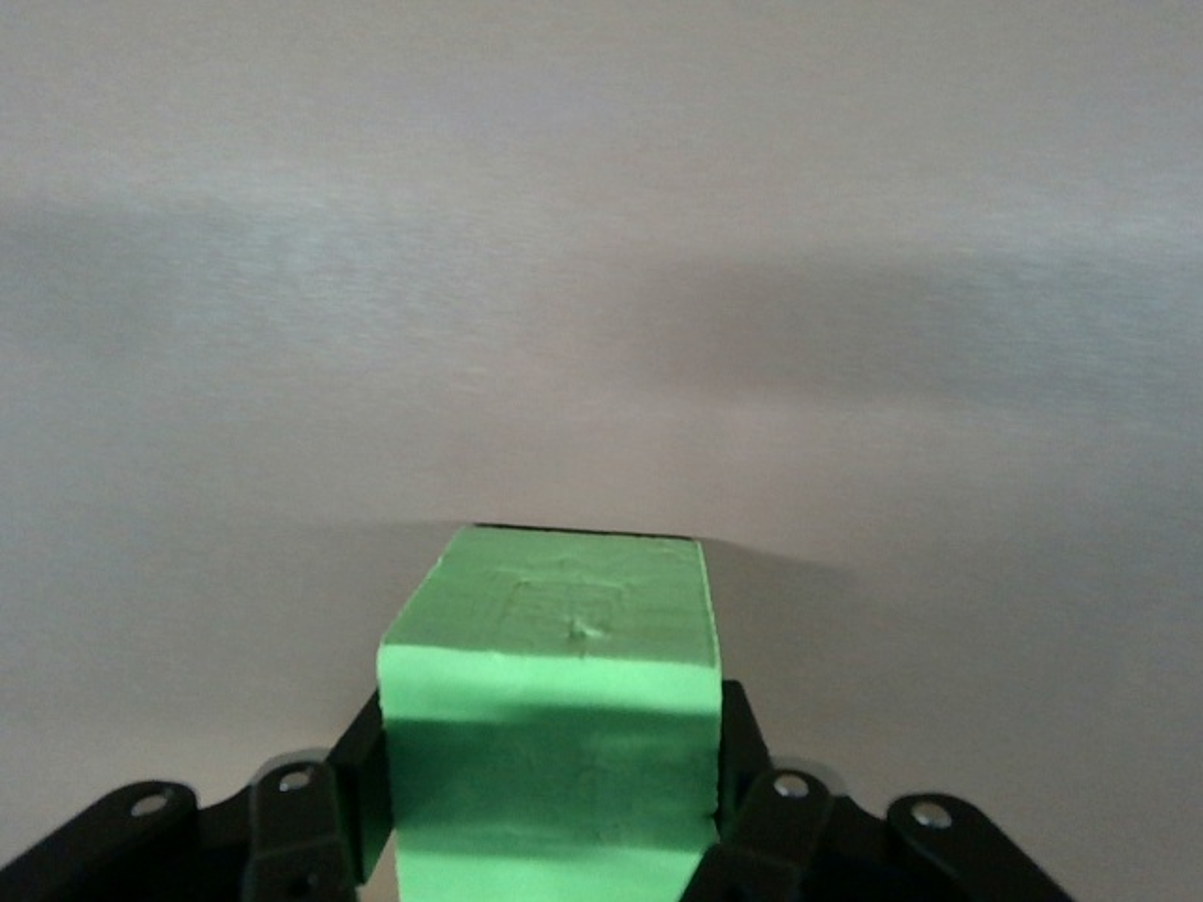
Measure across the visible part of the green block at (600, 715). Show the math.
True size ≈ 5.9 cm
Edges: (384, 715), (718, 715)
Size in pixels = 718 - 384 = 334 px
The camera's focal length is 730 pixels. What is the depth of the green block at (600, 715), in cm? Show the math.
Distance from the camera = focal length × true size / size in pixels = 730 × 5.9 / 334 = 12.9 cm
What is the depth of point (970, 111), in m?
0.16
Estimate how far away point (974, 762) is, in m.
0.19
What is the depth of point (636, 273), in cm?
17.0
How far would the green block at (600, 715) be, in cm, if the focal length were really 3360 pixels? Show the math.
Distance from the camera = focal length × true size / size in pixels = 3360 × 5.9 / 334 = 59.4 cm
